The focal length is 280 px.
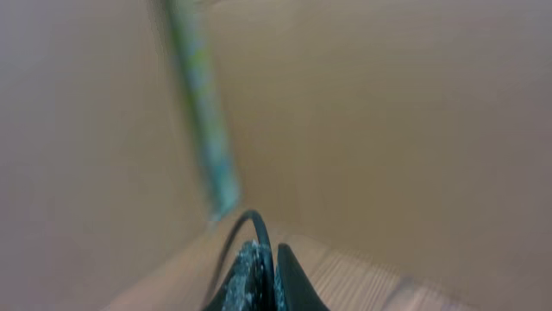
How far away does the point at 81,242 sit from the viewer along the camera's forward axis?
423mm

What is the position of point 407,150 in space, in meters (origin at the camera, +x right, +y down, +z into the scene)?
(0.166, -0.004, 0.346)

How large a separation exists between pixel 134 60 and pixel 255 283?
0.474 m

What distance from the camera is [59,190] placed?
39.2 cm

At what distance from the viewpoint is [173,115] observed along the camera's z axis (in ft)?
1.675

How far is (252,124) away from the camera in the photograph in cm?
49.5

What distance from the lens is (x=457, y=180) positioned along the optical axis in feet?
1.065

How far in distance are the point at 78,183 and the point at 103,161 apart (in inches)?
1.84

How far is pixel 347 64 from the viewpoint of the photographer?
0.346 metres

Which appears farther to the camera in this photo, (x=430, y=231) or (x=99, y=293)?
(x=99, y=293)

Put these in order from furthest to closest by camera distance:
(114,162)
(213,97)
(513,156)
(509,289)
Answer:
1. (213,97)
2. (114,162)
3. (509,289)
4. (513,156)

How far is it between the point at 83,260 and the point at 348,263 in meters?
0.424

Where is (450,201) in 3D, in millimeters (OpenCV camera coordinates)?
(217, 58, 340)

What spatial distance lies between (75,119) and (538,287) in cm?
62.5

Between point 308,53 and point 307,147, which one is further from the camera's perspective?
point 307,147

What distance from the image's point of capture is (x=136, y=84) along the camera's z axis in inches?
17.85

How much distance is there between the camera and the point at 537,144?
10.49 inches
